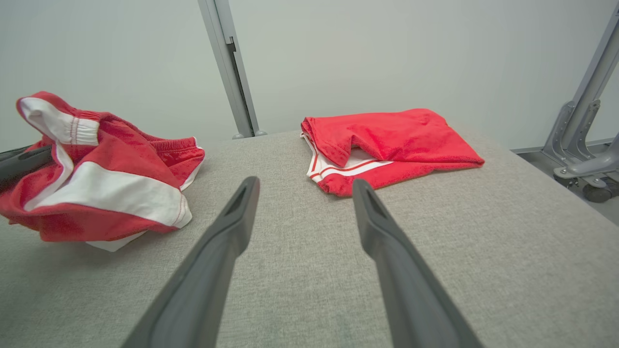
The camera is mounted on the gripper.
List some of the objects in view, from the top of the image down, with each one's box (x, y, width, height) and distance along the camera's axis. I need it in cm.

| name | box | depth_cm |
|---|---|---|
| folded red cloth | [0, 92, 205, 149] | 18.4 |
| folded red cloth | [301, 109, 183, 87] | 28.5 |

